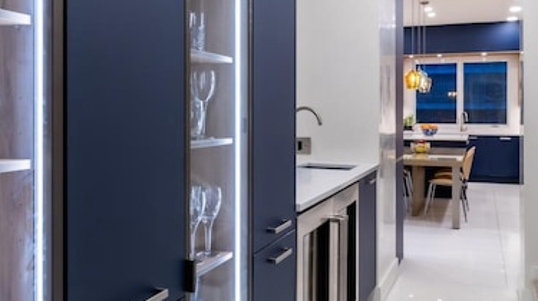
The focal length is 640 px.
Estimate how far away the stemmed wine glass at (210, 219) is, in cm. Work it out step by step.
Endpoints: (215, 185), (206, 255)
True size ≈ 20.3 cm
Apparent size = √((215 - 206)² + (255 - 185)²) = 71 px
Depth = focal length · true size / apparent size = 640 · 20.3 / 71 = 183.0 cm
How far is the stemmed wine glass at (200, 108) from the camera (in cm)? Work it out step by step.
Endpoints: (203, 70), (203, 138)
True size ≈ 18.7 cm
Apparent size = 138 - 70 = 68 px
Depth = focal length · true size / apparent size = 640 · 18.7 / 68 = 176.0 cm
